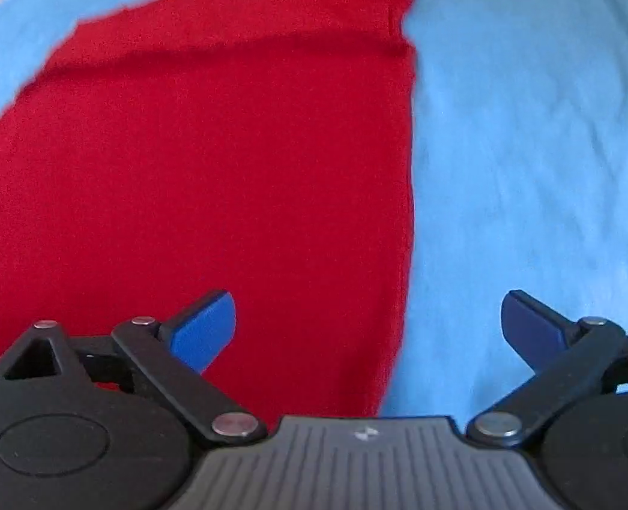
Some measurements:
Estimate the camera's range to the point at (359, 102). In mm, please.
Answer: It's roughly 335 mm from the lens.
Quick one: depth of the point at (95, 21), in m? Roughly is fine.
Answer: 0.55 m from the camera.
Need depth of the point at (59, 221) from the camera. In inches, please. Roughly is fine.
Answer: The point at (59, 221) sits about 12 in away.
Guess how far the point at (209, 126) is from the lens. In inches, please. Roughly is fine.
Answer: Somewhere near 13 in.
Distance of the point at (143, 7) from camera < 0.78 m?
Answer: Yes.
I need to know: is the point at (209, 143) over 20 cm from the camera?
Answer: Yes.
